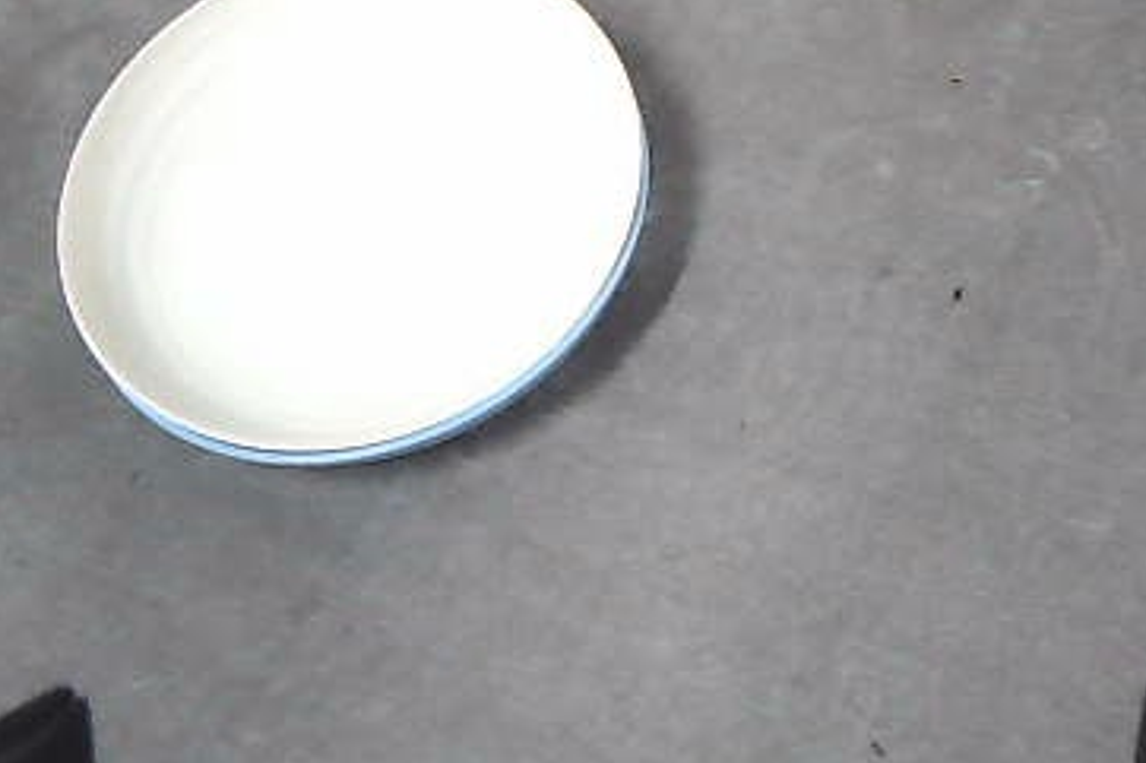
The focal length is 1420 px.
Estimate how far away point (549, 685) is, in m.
0.412
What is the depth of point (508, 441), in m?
0.455
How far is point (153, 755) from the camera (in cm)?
42.5
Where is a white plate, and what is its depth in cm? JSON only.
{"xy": [352, 201], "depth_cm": 50.3}
